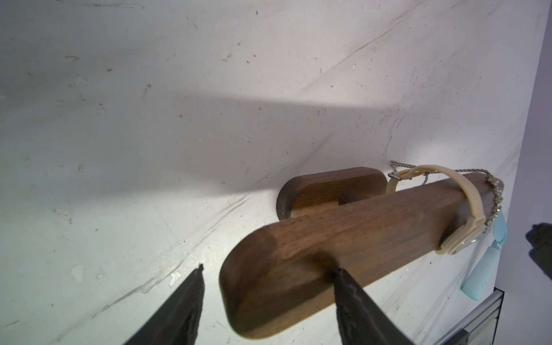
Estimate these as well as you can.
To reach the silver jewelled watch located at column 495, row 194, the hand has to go right.
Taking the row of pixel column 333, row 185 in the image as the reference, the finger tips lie below it.
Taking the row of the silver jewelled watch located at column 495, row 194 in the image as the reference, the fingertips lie below it.
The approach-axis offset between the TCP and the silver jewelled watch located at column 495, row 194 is 7.3 cm.
